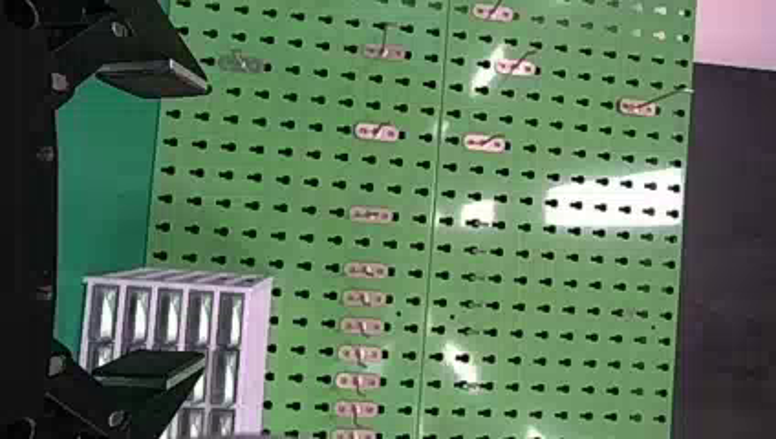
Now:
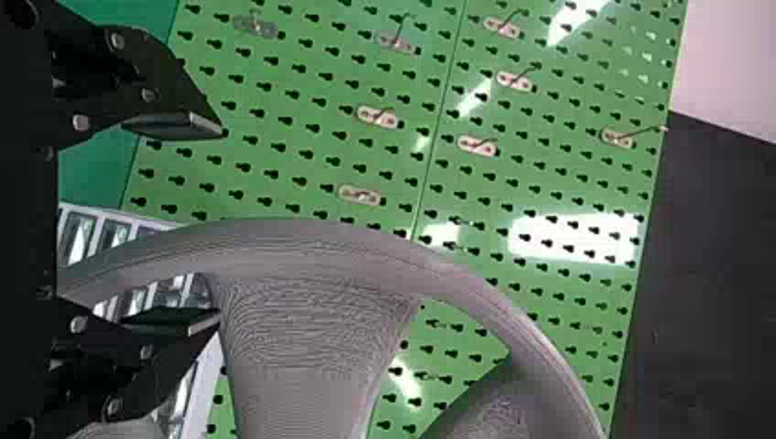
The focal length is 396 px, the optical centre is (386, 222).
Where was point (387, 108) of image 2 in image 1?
[385, 121]
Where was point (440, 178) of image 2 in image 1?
[451, 183]
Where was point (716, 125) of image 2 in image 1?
[754, 68]
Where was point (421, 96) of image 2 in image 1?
[419, 101]
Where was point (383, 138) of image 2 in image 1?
[386, 152]
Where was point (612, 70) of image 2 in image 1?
[622, 33]
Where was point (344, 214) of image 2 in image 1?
[359, 236]
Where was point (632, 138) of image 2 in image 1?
[654, 103]
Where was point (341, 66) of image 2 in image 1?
[332, 87]
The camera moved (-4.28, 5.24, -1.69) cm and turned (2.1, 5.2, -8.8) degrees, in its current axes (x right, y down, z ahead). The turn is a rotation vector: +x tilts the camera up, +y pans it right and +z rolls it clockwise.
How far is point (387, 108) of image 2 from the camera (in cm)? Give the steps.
Match in image 1: (385, 121)
Lens distortion: small
Without the rotation = (385, 121) rotated by (-2.1, -5.2, 8.8) degrees = (364, 134)
Shift in y = 134 - 108 = 26 px
Pixels from centre = 134 - 222 = -88 px
Depth = (focal length * move down - pixels from centre * move ahead) / shift = (396 * 5.24 - (-88) * (-1.69)) / 26 = (2075.04 - 148.72) / 26 = 1926.32 / 26 = 74.1 cm
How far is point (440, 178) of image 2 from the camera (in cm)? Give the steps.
Match in image 1: (451, 183)
Lens distortion: small
Without the rotation = (451, 183) rotated by (-2.1, -5.2, 8.8) degrees = (419, 205)
Shift in y = 205 - 178 = 27 px
Pixels from centre = 205 - 222 = -17 px
Depth = (focal length * move down - pixels from centre * move ahead) / shift = (396 * 5.24 - (-17) * (-1.69)) / 27 = (2075.04 - 28.73) / 27 = 2046.31 / 27 = 75.8 cm
